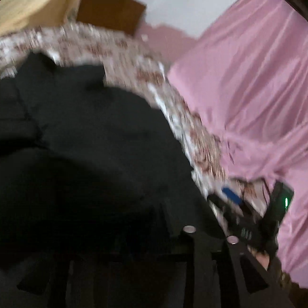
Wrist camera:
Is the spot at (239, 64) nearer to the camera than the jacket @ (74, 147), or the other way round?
jacket @ (74, 147)
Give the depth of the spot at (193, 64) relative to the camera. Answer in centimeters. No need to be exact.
73
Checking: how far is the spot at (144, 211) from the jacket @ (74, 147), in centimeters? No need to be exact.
14
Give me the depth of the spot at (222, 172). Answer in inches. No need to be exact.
17
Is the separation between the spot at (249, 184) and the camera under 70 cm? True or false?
True
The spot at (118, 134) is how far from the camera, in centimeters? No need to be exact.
26
